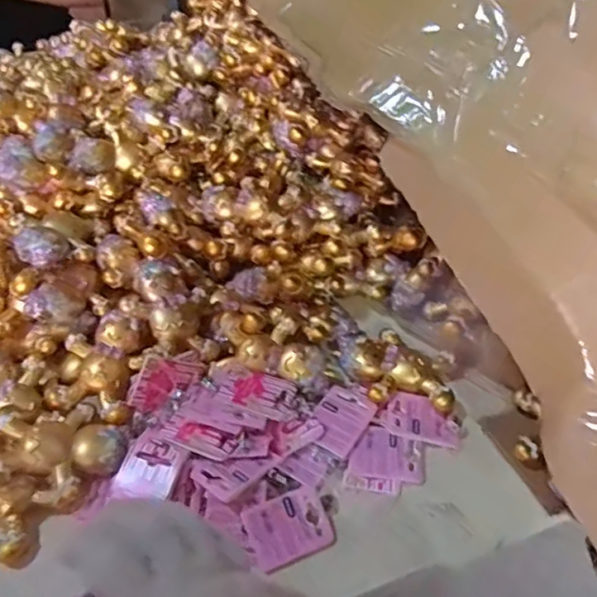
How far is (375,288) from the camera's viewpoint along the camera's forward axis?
597mm

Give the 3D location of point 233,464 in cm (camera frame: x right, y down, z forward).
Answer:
(-5.3, 13.4, 45.9)

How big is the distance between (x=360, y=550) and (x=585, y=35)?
388 mm

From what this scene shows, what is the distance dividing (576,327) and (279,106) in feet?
1.59

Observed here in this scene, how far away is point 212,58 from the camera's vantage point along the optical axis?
79.4 centimetres

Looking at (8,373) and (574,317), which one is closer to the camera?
(574,317)

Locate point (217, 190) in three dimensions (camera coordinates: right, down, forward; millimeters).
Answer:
(-88, -117, 612)

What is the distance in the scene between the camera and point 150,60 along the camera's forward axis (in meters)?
0.81

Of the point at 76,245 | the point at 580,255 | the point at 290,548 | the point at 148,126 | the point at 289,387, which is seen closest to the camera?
the point at 580,255

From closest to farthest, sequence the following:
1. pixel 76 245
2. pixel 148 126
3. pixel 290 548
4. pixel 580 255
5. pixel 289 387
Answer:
pixel 580 255, pixel 290 548, pixel 289 387, pixel 76 245, pixel 148 126

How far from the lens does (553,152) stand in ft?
1.05

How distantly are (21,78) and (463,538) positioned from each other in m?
0.78

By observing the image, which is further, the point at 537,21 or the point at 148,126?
the point at 148,126

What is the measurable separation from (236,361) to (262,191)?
0.21m

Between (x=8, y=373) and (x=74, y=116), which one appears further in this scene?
(x=74, y=116)

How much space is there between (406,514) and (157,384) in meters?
0.24

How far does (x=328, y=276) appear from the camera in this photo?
1.910 ft

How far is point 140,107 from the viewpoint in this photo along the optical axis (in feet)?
2.18

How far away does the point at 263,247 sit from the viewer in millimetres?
604

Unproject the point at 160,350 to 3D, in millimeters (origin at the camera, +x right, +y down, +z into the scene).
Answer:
(-124, 47, 511)

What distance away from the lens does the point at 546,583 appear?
1.05m

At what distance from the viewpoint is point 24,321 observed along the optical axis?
0.57 meters

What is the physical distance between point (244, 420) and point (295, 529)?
0.10m
